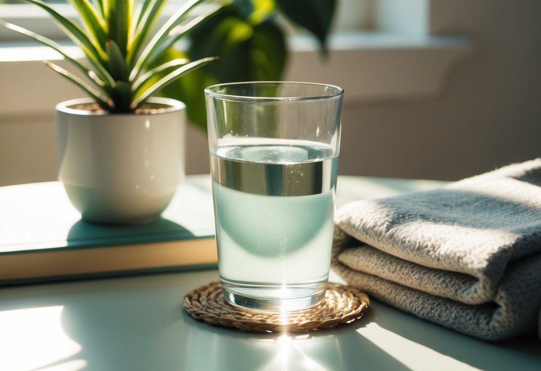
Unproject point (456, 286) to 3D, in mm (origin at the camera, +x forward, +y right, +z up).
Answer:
(456, 121, -66)

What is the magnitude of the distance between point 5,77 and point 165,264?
81 cm

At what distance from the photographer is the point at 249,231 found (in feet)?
1.58

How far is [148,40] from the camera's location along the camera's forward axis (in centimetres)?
147

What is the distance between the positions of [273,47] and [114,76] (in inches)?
25.0

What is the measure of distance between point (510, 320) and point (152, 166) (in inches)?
13.7

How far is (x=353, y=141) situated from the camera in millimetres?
1631

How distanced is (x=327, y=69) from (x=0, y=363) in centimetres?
117

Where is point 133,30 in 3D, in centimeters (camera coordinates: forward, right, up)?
(67, -13, 15)

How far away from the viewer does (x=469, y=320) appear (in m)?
0.46

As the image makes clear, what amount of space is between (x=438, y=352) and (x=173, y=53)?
2.92 feet

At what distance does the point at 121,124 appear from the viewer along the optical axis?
0.63m

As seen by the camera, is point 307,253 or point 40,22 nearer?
point 307,253

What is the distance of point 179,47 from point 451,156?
73cm

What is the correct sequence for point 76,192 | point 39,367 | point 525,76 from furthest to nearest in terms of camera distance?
point 525,76
point 76,192
point 39,367

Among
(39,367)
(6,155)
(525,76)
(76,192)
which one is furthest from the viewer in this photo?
(525,76)

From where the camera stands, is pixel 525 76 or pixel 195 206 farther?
pixel 525 76

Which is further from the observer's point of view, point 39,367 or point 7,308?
point 7,308

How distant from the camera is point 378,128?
164 cm

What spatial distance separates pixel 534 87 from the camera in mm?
1745

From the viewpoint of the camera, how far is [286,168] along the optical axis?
467 mm

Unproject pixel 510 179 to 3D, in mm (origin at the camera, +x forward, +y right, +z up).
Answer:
(621, 212, 5)

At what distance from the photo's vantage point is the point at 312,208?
48cm
